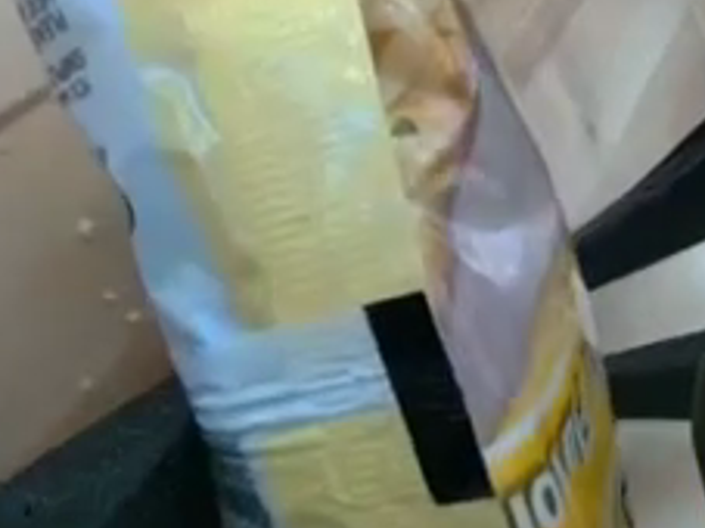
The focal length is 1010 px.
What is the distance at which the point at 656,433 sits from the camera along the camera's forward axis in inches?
9.25

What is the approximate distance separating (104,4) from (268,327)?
0.03 m

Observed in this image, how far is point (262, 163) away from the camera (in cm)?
7.5

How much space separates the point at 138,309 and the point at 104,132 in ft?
0.20

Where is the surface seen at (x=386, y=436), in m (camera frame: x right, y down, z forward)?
(0.003, 0.013, 0.080)

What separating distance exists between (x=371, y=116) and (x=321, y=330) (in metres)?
0.02

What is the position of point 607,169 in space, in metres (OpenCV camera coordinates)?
(0.065, -0.024, 0.255)

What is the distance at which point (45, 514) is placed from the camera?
71 millimetres

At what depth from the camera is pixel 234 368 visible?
3.14 inches

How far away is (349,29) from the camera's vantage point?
0.245ft

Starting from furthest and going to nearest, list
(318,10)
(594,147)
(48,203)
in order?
(594,147) > (48,203) > (318,10)

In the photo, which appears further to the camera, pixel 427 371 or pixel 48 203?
pixel 48 203

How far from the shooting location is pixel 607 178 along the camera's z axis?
25.4 centimetres

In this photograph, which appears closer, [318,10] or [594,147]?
[318,10]

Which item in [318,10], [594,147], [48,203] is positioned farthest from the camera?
[594,147]

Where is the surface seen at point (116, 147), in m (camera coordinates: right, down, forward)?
(-0.018, -0.009, 0.076)

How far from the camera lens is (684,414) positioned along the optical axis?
0.18m

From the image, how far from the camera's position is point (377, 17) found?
0.08 metres

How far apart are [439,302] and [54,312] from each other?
63 mm

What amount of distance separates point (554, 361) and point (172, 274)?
3.5 centimetres

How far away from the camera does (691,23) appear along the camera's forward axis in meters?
0.34

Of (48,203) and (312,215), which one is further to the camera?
(48,203)
